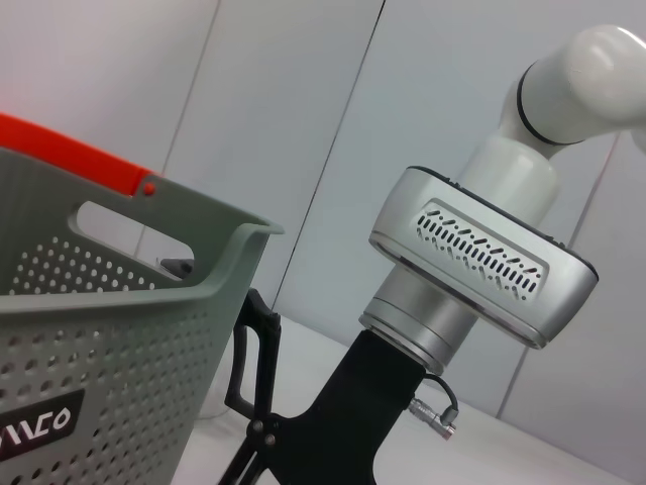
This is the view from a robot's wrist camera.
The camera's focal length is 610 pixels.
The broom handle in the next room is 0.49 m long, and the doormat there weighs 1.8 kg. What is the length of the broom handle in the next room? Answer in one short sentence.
The broom handle is 0.49 m long.

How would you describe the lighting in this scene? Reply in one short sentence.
The scene is lit evenly and brightly, with soft shadows.

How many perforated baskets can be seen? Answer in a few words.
Just one basket.

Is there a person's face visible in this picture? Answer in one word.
No

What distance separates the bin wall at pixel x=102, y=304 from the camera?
About 23.5 cm.

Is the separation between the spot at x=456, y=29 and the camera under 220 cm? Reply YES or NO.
YES.

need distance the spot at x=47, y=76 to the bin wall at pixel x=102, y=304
About 33.4 cm.

